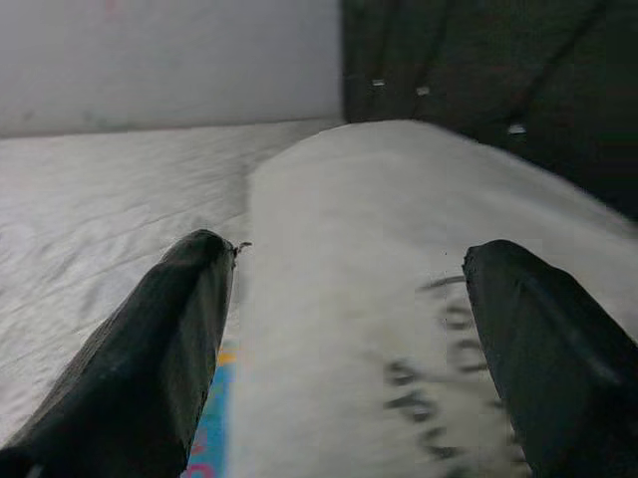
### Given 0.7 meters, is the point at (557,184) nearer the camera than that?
yes

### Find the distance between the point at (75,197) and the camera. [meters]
0.824 meters

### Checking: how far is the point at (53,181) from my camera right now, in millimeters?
914 millimeters

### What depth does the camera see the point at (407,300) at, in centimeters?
24.2 centimeters

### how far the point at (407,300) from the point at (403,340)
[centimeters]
2.6 centimeters

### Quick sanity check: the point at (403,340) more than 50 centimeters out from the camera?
no

